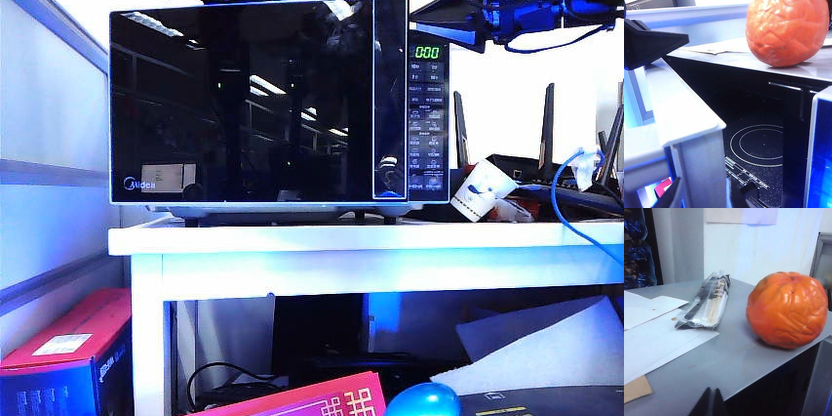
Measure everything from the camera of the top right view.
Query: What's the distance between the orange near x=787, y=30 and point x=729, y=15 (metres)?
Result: 0.559 metres
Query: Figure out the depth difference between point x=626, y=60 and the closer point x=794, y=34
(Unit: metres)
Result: 0.077 metres
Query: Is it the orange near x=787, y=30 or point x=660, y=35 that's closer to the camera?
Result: the orange near x=787, y=30
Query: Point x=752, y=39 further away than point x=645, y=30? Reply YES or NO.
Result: NO
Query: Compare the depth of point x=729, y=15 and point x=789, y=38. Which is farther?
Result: point x=729, y=15
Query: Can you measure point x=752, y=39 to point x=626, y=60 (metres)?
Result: 0.146 metres
